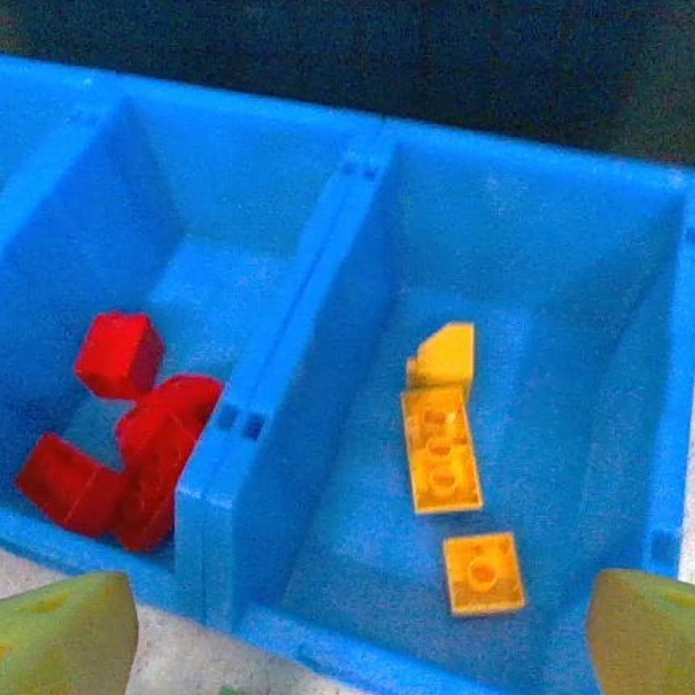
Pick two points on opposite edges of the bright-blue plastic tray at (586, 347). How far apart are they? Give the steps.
Physical size ≈ 24.5 cm
Edge pixels: (205, 623), (295, 104)
Size in the image = √((295 − 205)² + (623 − 104)²) = 527 px
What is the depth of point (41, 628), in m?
0.07
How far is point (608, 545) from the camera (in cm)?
24.6
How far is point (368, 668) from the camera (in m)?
0.24
